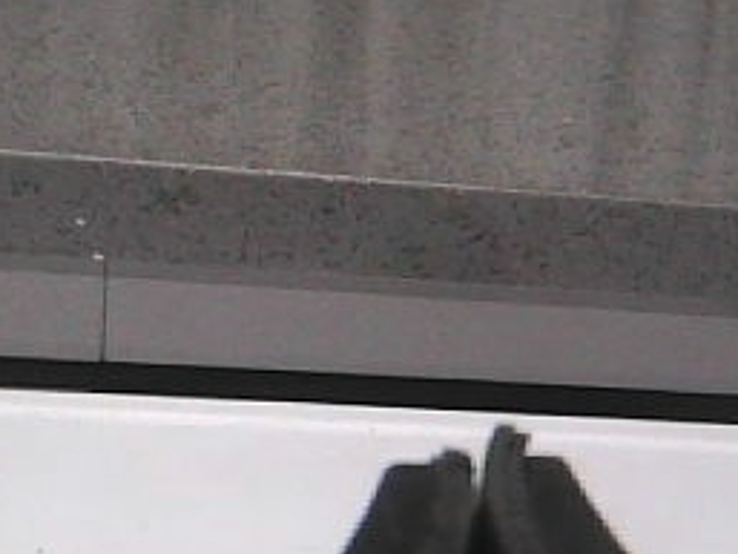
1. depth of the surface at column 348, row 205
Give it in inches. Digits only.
19.9
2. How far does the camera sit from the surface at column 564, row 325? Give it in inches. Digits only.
21.4
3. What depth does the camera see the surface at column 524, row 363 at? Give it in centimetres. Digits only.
55.4
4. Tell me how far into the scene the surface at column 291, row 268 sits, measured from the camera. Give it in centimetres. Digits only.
51.7
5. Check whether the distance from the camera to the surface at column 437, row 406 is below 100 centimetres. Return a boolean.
true
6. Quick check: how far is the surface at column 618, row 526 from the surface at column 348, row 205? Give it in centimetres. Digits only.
14.8
